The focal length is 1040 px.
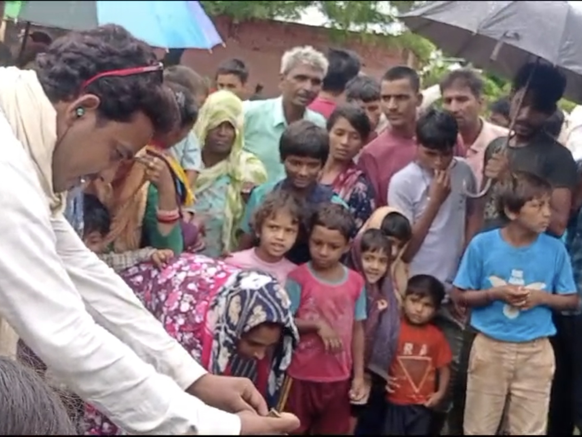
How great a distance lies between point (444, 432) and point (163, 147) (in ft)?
6.13

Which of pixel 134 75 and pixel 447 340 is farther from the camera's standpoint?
pixel 447 340

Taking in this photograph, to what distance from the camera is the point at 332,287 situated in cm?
388

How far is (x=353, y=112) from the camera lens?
14.6ft

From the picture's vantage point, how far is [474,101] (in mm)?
4755

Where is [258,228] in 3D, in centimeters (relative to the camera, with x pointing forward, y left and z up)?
(385, 12, -4)

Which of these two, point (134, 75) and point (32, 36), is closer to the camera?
point (134, 75)

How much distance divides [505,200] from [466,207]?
416mm

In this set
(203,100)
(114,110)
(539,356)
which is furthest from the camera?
(203,100)

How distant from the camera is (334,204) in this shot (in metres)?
3.96

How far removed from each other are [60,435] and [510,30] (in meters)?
3.28

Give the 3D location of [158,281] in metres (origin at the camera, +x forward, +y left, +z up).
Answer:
(3.38, 0.43, -0.20)

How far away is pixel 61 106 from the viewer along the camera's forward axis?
204 centimetres

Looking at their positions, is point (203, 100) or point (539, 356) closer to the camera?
point (539, 356)

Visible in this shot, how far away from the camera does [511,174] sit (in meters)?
4.07

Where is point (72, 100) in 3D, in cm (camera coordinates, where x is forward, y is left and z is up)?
(204, 43, 23)

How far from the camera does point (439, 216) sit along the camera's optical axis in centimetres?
429

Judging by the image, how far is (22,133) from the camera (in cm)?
193

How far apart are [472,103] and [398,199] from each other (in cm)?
73

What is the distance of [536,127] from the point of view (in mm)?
4214

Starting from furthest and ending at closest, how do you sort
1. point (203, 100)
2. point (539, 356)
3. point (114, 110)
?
point (203, 100), point (539, 356), point (114, 110)

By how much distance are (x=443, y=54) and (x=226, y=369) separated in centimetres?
287

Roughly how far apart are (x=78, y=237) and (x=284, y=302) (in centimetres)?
98
